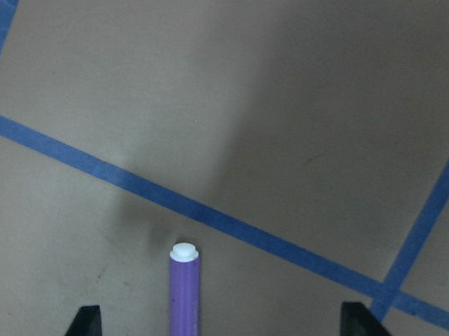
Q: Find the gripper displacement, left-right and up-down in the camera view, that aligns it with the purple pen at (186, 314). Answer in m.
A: 0.014 metres left; 0.023 metres down
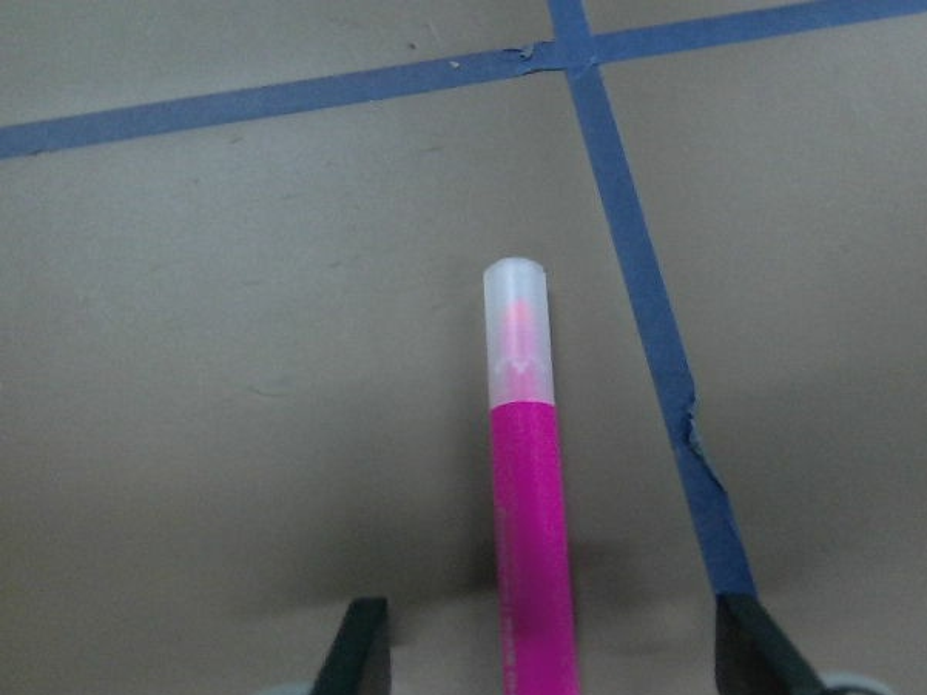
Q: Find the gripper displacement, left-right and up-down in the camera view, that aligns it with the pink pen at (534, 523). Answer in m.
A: 0.004 metres left; 0.024 metres up
